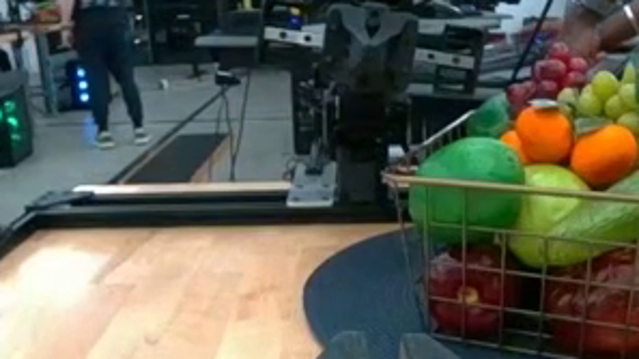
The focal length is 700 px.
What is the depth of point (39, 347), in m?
0.51
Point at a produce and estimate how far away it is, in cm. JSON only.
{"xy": [457, 213], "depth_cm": 43.8}
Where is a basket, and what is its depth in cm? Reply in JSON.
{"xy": [609, 312], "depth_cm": 43.5}
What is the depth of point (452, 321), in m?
0.48
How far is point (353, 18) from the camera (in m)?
0.54
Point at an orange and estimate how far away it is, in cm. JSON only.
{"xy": [543, 130], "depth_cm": 47.8}
